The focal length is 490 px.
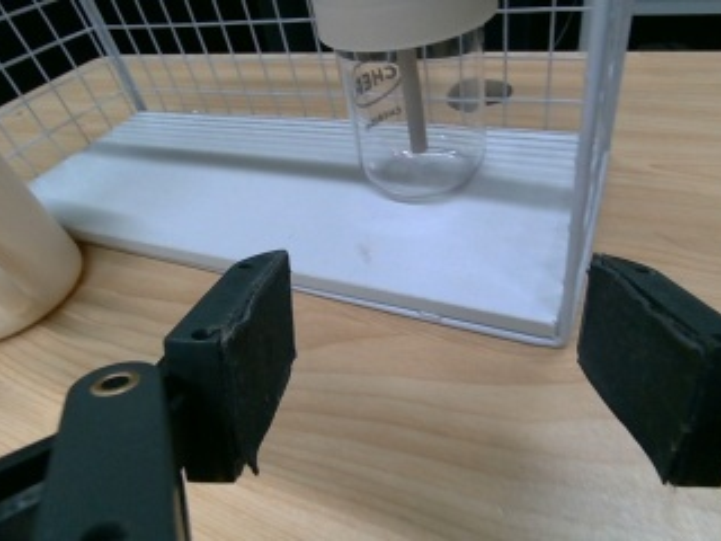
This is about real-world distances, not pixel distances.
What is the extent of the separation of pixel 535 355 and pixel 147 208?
0.251 m

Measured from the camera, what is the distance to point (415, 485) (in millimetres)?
172

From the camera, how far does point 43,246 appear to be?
10.94 inches

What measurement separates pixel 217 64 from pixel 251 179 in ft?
0.997

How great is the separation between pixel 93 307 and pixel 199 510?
150mm

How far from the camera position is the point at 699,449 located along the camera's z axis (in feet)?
0.224

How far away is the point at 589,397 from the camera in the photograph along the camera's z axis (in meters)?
0.181

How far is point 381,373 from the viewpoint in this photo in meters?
0.210

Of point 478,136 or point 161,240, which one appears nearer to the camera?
point 478,136

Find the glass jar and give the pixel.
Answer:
(413,111)

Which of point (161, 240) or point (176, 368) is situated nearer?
point (176, 368)

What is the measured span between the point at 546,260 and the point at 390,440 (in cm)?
10.4

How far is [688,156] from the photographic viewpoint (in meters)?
0.275

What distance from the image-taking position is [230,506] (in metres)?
0.182

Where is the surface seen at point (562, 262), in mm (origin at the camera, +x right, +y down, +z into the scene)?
(90, -4, 212)

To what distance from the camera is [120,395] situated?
0.066m

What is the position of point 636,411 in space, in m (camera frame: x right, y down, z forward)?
(0.047, 0.024, 0.080)
